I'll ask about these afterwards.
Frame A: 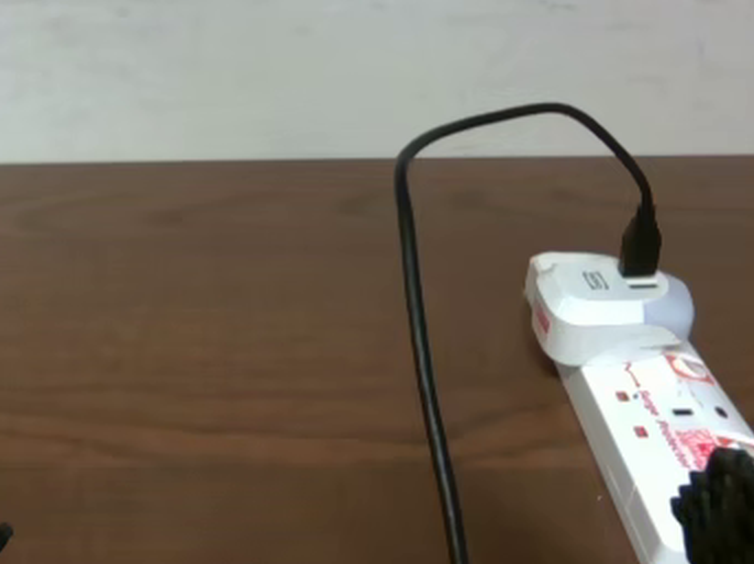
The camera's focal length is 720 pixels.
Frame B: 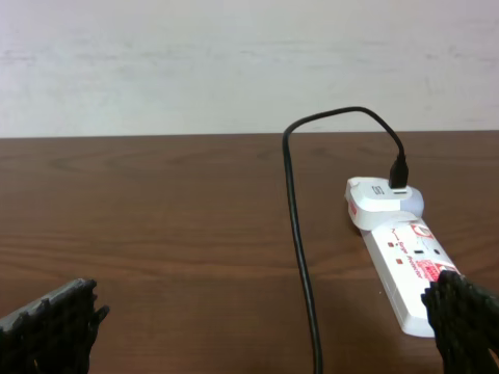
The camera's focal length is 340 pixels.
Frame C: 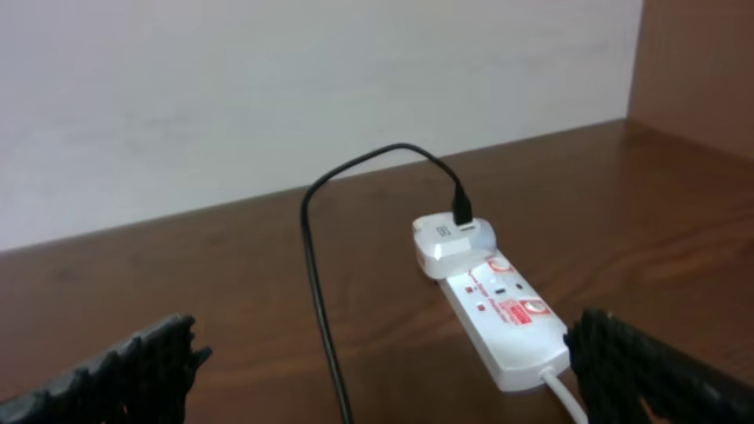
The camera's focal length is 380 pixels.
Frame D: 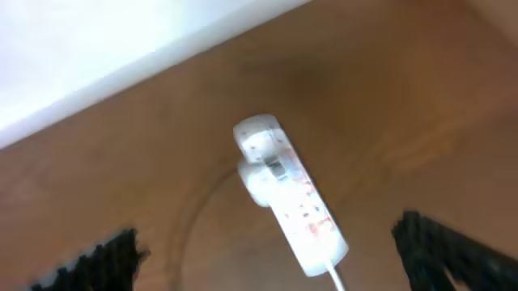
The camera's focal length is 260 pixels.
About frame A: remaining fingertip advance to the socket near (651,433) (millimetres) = 170
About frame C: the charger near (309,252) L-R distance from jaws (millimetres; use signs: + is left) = 77
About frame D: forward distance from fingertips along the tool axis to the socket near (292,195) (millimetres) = 225
